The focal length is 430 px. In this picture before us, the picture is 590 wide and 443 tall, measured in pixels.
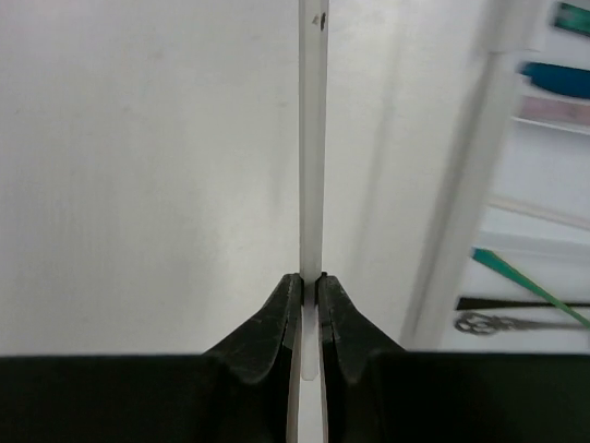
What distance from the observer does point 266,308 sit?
0.11m

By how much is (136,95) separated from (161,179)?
49mm

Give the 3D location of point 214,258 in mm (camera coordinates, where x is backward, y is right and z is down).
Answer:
(-281, -52, 24)

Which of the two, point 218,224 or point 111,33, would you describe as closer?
point 111,33

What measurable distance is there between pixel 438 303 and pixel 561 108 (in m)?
0.15

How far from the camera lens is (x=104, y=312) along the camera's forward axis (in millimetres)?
284

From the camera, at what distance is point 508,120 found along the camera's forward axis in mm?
269

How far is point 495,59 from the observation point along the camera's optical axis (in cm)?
25.7

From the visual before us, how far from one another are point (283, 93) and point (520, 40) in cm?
14.8

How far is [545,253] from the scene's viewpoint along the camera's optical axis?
1.007 ft

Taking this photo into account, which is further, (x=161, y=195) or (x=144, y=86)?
(x=161, y=195)

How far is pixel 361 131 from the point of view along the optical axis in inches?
10.46

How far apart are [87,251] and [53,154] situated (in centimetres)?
6.1

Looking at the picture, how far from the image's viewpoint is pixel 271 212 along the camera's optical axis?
276mm

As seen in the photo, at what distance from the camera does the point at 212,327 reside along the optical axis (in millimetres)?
298

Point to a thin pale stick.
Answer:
(313, 128)

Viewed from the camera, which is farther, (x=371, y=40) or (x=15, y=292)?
(x=15, y=292)

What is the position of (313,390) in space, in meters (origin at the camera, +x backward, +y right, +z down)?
(-0.323, 0.014, 0.127)
